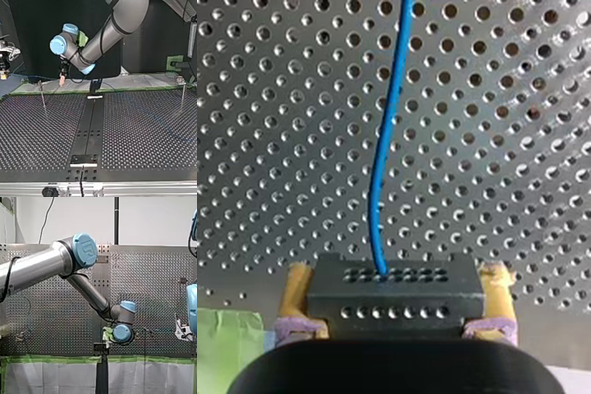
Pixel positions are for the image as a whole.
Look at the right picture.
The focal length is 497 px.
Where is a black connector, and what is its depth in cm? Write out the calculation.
Pixel: (394, 295)
Edge pixels: (307, 295), (482, 295)
Apparent size = 482 - 307 = 175 px
Real size ~ 4.2 cm
Depth = focal length * real size / apparent size = 497 * 4.2 / 175 = 11.9 cm
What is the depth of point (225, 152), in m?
0.372
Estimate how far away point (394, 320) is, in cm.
12.0
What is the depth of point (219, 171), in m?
0.380
